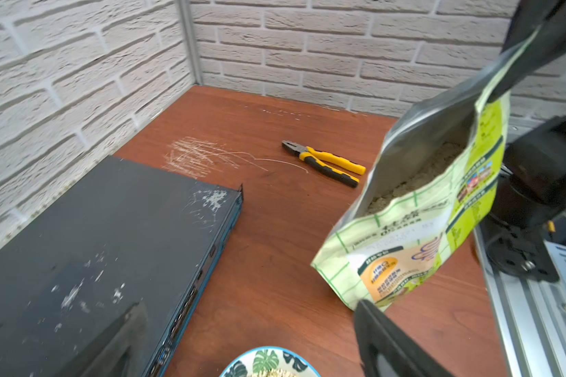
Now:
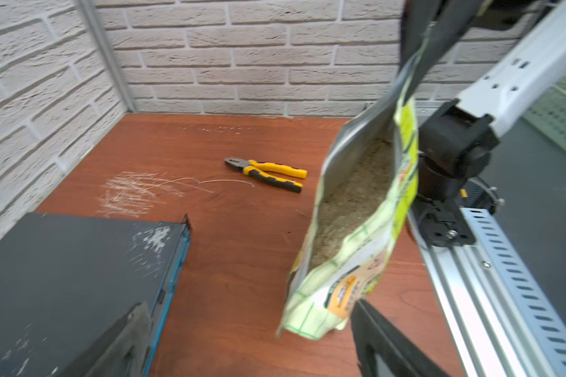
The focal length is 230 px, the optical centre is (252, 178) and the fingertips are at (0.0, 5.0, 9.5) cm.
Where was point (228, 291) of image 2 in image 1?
[272, 262]
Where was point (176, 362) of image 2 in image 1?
[218, 310]
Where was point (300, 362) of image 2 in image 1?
[333, 344]
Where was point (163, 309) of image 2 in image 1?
[212, 262]
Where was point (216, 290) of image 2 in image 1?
[261, 259]
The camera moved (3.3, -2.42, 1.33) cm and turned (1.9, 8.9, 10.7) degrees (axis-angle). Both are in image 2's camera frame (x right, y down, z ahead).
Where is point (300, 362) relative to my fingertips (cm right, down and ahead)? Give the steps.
Match in image 1: (333, 344)
Lens distortion: small
Corrected for the turn = (333, 344) rotated by (-1.9, -8.9, -10.7) degrees = (325, 333)
Disparity in y = 333 − 362 = -29 px
Pixels from centre = 333 − 178 = 155 px
Depth = (focal length × move down − pixels from centre × move ahead) ÷ disparity = (230 × (-2.42) − 155 × 1.33) ÷ (-29) = (-556.6 − 206.15) ÷ (-29) = -762.75 ÷ (-29) = 26.3 cm
Right of the camera ≈ 5.5 cm
Down from the camera ≈ 19.7 cm
From the fingertips = (right, down, depth) − fingertips = (5.5, 19.7, 26.3) − (0.0, 5.0, 9.5) = (5.5, 14.7, 16.8) cm
If I closed now, would that point be between the fingertips? no
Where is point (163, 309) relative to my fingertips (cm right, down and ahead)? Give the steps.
Match in image 1: (212, 262)
Lens distortion: small
Corrected for the turn = (212, 262) rotated by (-1.9, -8.9, -10.7) degrees = (191, 284)
Disparity in x = 191 − 163 = 28 px
Pixels from centre = 191 − 252 = -61 px
Depth = (focal length × move right − pixels from centre × move ahead) ÷ disparity = (230 × 3.3 − (-61) × 1.33) ÷ 28 = (759 − (-81.13)) ÷ 28 = 840.13 ÷ 28 = 30.0 cm
Right of the camera ≈ -11.6 cm
Down from the camera ≈ 16.0 cm
From the fingertips = (right, down, depth) − fingertips = (-11.6, 16.0, 30.0) − (0.0, 5.0, 9.5) = (-11.6, 11.0, 20.5) cm
If I closed now, would that point be between the fingertips? no
